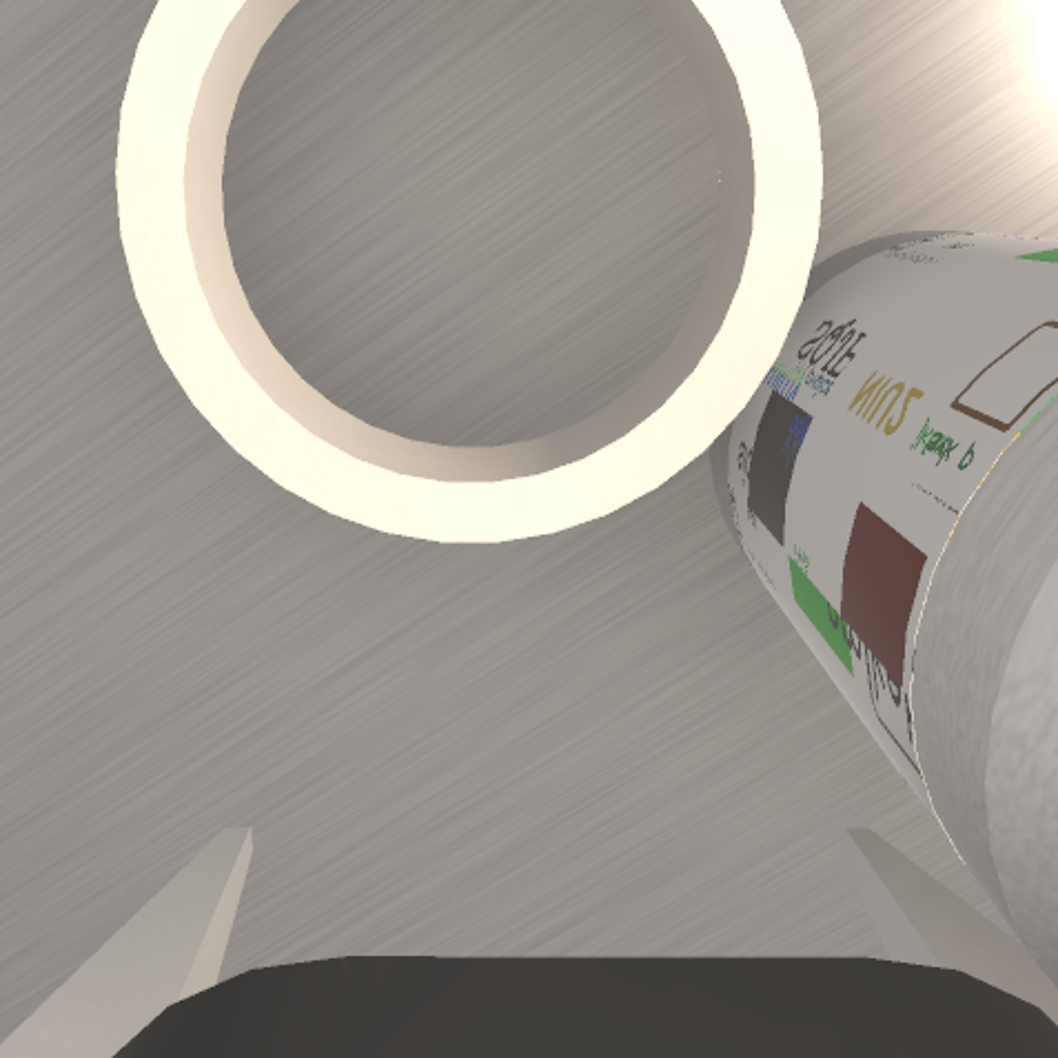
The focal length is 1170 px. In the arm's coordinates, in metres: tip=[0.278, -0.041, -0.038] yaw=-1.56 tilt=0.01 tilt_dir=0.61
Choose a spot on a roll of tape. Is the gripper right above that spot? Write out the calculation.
Roll of tape: pixel (466, 480)
Going straight down, the gripper lands at: (532, 688)
Gap right in the image ≈ -0.012 m
Gap up in the image ≈ 0.042 m
Image right, in the arm's axes = (cos(yaw), sin(yaw)) = (cos(-1.56), sin(-1.56)) = (0.011, -1.000)
Image up, in the arm's axes = (-sin(yaw), cos(yaw)) = (1.000, 0.011)
Move = gap right × image right + gap up × image up = -0.012 × (0.011, -1.000) + 0.042 × (1.000, 0.011) = (0.042, 0.012) m
Goal = tip + move = (0.278, -0.041) + (0.042, 0.012) = (0.320, -0.029) m
Length of the move = √(0.042² + 0.012²) = 0.044 m
Lined up (within 0.02 m)? 0.044 ≥ 0.02, so no
